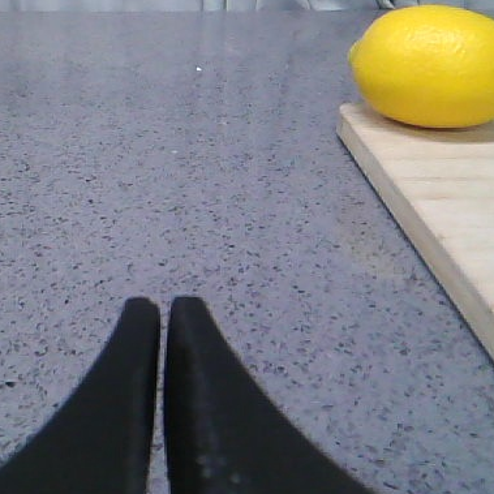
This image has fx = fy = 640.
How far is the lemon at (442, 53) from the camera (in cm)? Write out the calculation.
Actual span ≈ 6.3 cm
Endpoints: (442, 5), (442, 127)
Apparent span = 127 − 5 = 122 px
Distance = focal length × actual span / apparent span = 640 × 6.3 / 122 = 33.0 cm
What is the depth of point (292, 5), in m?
0.696
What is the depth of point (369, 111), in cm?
37.6
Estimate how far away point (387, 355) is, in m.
0.222
